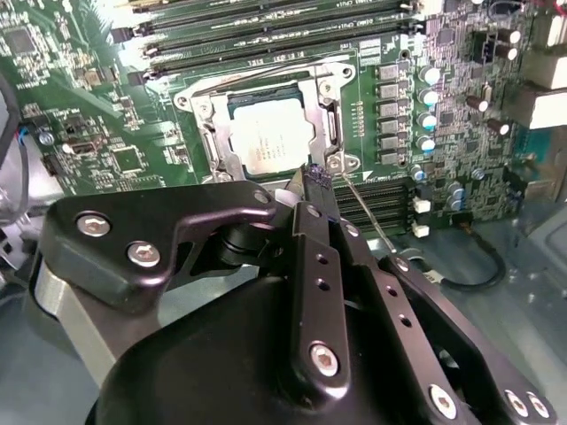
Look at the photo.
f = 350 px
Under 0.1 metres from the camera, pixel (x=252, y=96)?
no
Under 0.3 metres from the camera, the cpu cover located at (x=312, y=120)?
yes
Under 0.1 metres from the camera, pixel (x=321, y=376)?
yes
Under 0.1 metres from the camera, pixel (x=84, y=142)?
no
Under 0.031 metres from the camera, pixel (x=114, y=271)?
no
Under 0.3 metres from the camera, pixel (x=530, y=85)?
yes
